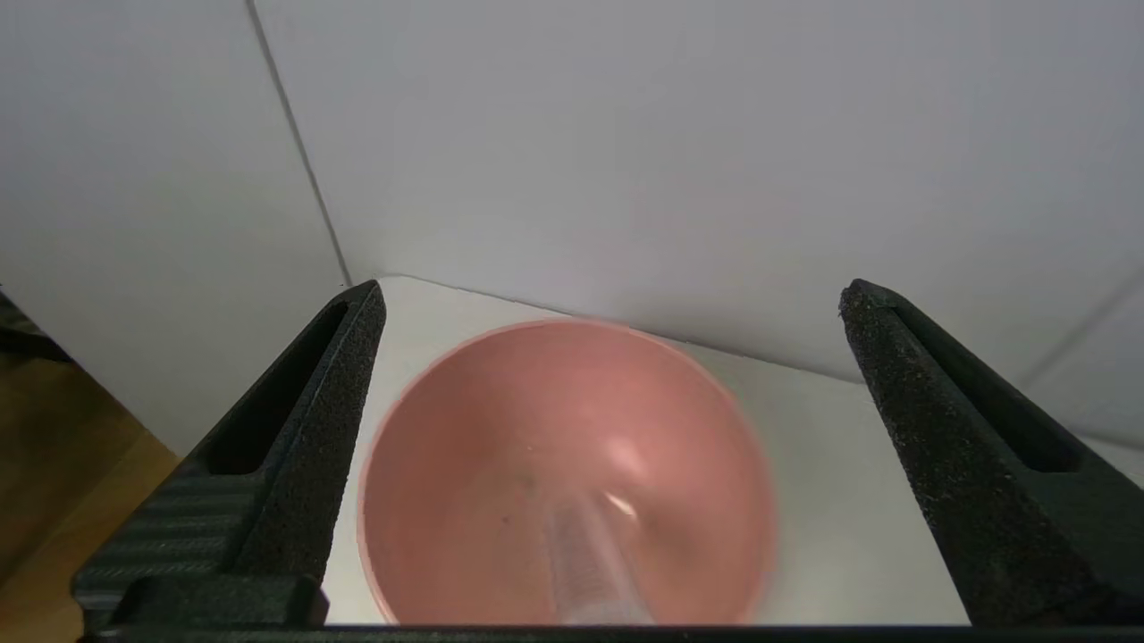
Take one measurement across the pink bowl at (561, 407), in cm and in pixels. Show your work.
Actual span ≈ 14.7 cm
Edge pixels: (364, 471), (766, 471)
Span in the image = 766 - 364 = 402 px
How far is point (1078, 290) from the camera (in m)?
0.260
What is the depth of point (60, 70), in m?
0.300
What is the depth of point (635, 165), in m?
0.267
